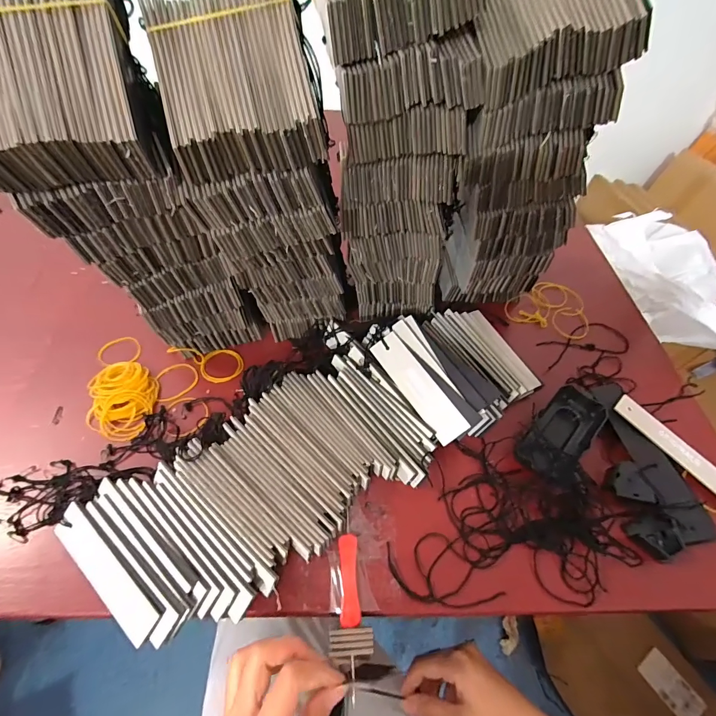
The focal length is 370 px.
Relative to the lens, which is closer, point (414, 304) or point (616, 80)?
point (616, 80)

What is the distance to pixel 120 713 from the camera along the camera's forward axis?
0.808 meters

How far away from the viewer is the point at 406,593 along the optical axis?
11.76 inches

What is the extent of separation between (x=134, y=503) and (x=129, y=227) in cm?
22.7

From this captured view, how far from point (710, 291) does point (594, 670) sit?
88.7cm

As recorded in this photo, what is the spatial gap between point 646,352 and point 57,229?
0.625 m

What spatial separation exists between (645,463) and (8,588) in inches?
22.30

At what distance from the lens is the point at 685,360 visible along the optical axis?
2.525 feet

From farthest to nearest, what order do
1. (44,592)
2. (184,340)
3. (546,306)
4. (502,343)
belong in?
(546,306)
(502,343)
(184,340)
(44,592)

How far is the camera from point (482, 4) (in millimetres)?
250

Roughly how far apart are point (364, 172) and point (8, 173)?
0.231m

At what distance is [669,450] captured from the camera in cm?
36.0

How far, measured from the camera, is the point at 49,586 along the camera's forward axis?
29.4cm

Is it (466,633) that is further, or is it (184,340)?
(466,633)

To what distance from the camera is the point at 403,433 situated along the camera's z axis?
1.147ft

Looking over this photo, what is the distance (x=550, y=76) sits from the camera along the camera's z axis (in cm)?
25.1

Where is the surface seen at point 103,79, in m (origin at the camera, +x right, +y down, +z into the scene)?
(-0.146, -0.160, 0.210)

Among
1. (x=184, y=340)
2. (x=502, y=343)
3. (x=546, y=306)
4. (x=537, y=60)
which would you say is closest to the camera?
(x=537, y=60)

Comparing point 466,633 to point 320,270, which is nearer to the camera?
point 320,270

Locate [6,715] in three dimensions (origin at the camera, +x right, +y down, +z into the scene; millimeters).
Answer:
(-760, 772, 790)

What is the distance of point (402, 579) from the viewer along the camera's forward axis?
0.303 meters

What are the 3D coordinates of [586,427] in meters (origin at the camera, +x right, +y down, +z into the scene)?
(0.234, 0.071, 0.374)

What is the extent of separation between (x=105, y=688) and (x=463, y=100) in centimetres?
127.0
